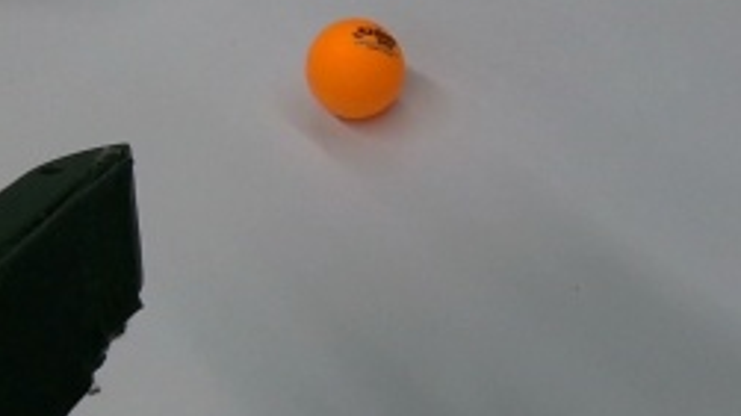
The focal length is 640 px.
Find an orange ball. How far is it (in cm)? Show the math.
Position in the image: (352, 69)
Endpoints: (355, 19), (355, 119)
Size in pixels = 119 - 19 = 100 px
Real size: about 3.9 cm
Distance from the camera = focal length * real size / size in pixels = 640 * 3.9 / 100 = 25.0 cm
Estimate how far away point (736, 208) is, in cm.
22.9
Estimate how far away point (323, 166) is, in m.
0.25
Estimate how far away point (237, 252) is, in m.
0.23
